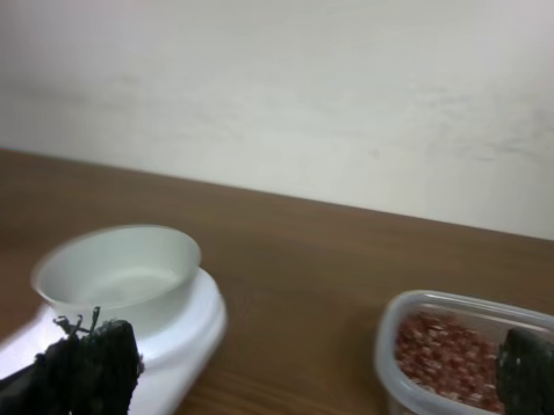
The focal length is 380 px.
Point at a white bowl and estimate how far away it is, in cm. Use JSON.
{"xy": [123, 269], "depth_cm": 35.9}
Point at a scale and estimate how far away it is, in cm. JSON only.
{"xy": [178, 349], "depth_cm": 29.6}
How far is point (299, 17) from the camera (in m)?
0.556
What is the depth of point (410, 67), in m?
0.542
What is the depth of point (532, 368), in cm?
8.0
